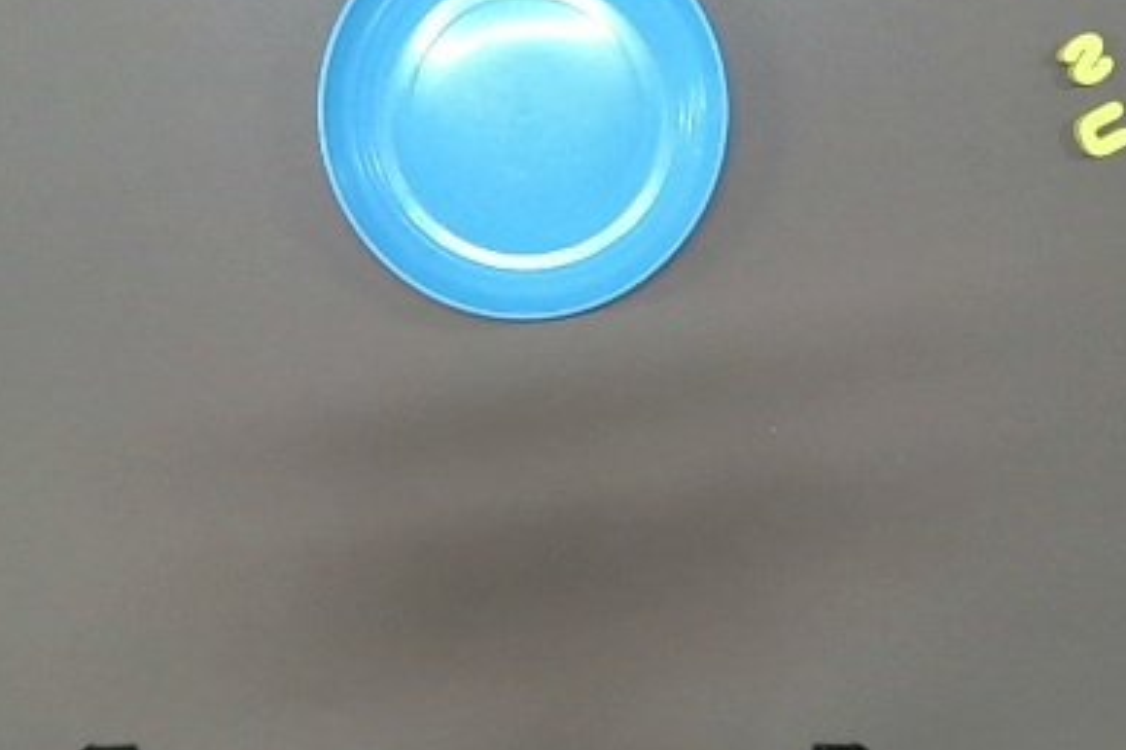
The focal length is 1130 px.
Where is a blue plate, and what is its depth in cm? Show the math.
Location: (526, 109)
Opposite edges: (322, 110), (727, 110)
Span in pixels = 727 - 322 = 405 px
Physical span ≈ 19.6 cm
Depth = focal length × physical span / span in pixels = 1130 × 19.6 / 405 = 54.7 cm
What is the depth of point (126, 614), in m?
0.619
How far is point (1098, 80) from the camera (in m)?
0.560
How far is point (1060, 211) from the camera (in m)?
0.573
